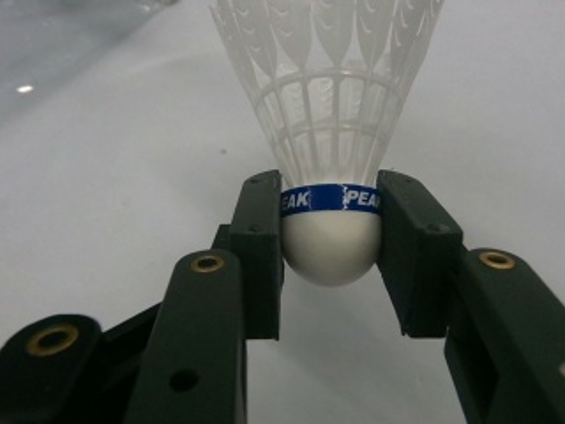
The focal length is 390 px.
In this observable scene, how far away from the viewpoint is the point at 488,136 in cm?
17.2

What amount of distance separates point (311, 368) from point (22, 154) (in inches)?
6.62

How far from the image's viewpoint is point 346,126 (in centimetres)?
9.6

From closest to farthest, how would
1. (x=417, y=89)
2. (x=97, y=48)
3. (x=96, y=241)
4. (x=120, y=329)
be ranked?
(x=120, y=329) < (x=96, y=241) < (x=417, y=89) < (x=97, y=48)

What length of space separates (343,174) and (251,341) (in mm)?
70

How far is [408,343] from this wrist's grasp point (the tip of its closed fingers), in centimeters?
5.1

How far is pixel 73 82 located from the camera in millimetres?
215

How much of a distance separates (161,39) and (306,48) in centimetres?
16.9

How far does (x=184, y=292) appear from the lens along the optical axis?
0.066 m

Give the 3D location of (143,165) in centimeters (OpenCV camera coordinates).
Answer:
(-6.3, -2.2, 18.0)

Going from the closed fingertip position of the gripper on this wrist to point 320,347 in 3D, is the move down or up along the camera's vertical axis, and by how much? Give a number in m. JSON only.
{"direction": "down", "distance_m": 0.040}

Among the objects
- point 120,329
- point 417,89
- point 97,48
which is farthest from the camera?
point 97,48

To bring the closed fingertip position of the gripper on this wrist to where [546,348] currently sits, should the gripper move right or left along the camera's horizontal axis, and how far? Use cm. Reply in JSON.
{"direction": "right", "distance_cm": 2.3}

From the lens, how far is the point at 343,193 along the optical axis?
0.310 feet

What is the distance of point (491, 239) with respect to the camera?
0.146 metres

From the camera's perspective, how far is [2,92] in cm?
21.4

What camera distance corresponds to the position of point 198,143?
0.184 metres

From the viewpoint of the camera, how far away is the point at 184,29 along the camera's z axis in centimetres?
23.3

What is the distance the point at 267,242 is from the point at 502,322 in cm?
4.3

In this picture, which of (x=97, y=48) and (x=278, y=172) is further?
(x=97, y=48)

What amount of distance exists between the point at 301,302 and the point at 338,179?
59 mm

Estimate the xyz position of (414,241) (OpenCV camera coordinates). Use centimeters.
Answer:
(2.7, 0.6, 7.8)

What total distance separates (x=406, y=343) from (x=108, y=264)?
0.117 metres

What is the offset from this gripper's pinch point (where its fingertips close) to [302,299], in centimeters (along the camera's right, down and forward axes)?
(-0.7, 2.6, 2.9)

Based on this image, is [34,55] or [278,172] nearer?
[278,172]

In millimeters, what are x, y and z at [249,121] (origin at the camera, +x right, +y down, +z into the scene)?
(-16, -45, 190)

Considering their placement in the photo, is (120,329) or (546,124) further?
(546,124)
